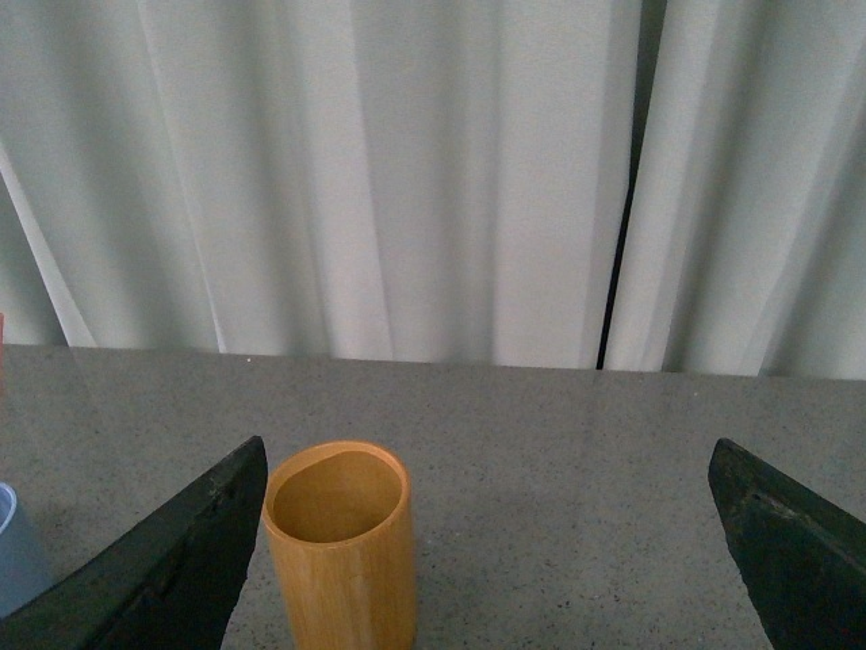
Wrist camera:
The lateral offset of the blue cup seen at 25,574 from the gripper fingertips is 26.5cm left.
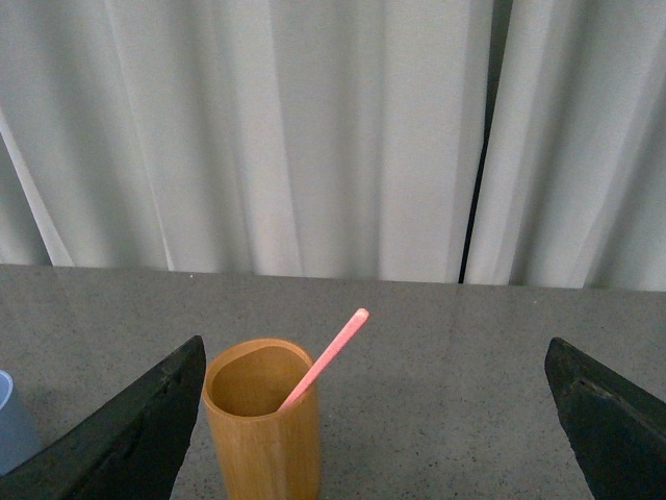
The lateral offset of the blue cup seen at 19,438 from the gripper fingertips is 26.5cm left.
